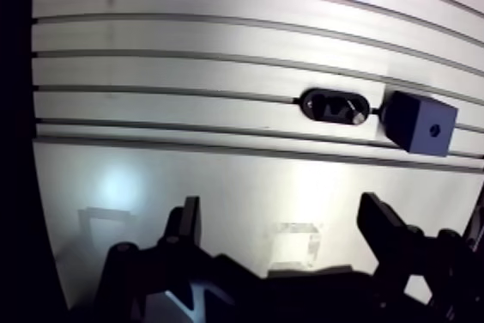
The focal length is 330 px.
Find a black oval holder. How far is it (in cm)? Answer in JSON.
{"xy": [335, 107], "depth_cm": 43.3}
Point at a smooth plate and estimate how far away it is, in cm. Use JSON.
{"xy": [231, 188], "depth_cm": 47.9}
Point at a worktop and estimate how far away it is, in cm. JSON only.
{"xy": [204, 52], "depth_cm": 41.4}
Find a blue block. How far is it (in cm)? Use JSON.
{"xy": [415, 121], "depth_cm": 38.5}
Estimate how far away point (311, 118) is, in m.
0.442
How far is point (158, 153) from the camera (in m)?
0.455
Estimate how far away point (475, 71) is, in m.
0.429
